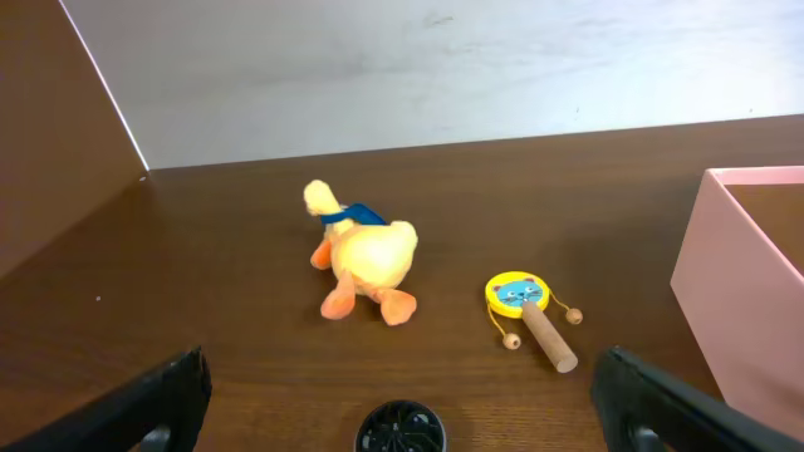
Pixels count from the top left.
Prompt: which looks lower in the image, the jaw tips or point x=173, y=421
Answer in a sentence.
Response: Point x=173, y=421 is lower in the image.

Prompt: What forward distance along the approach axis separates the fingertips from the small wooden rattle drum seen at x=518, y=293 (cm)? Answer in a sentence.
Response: Along the tool axis, the small wooden rattle drum seen at x=518, y=293 sits beyond the tool tip by 19.9 centimeters.

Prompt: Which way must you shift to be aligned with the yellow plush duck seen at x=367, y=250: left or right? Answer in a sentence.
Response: The yellow plush duck seen at x=367, y=250 lies to the gripper's left.

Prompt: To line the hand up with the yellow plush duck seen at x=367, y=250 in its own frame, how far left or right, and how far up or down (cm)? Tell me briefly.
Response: You'd move 3.0 centimeters to the left and 9.3 centimeters down.

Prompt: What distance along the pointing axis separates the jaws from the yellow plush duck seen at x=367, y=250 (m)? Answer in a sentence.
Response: Ignoring sideways offset, the yellow plush duck seen at x=367, y=250 is ahead of the fingertips along the tool axis by 0.222 meters.

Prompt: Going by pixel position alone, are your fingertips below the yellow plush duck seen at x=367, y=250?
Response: Yes.

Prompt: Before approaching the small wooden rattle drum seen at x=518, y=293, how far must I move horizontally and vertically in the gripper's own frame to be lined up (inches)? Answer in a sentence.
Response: The gripper should go 3.6 inches to the right and 4.7 inches down.

